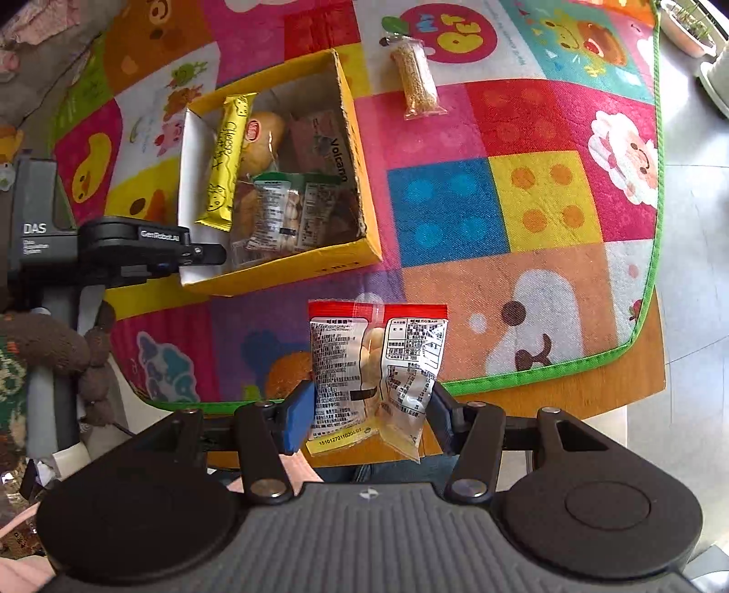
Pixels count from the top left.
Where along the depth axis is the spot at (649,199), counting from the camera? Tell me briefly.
0.258 metres or so.

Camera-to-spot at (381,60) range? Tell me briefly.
That's 0.313 metres.

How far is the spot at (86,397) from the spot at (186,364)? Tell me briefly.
Just about 0.166 metres.

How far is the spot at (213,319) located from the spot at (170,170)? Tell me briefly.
roughly 0.204 metres

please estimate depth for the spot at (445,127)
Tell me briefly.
0.296 metres from the camera.

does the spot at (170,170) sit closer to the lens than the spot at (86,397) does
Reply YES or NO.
NO.

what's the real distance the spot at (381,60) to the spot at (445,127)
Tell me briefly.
They're about 0.121 metres apart.

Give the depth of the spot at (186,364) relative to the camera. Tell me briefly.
About 0.320 metres from the camera.

